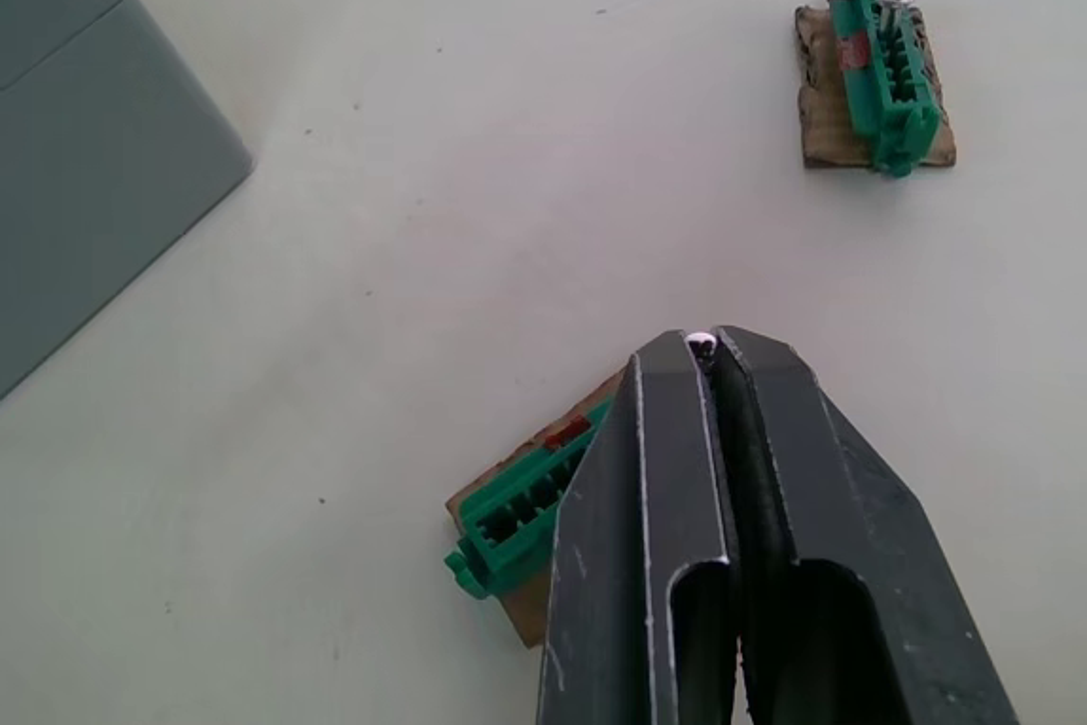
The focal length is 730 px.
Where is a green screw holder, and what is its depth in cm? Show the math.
Location: (890, 95)
Endpoints: (842, 70), (919, 49)
Size in the image = sqrt((919 - 842)**2 + (70 - 49)**2) = 80 px
Real size ~ 1.4 cm
Distance from the camera = focal length * real size / size in the image = 730 * 1.4 / 80 = 12.8 cm
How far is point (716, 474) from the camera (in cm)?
6.8
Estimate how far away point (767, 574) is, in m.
0.06
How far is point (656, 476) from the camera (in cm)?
6.7
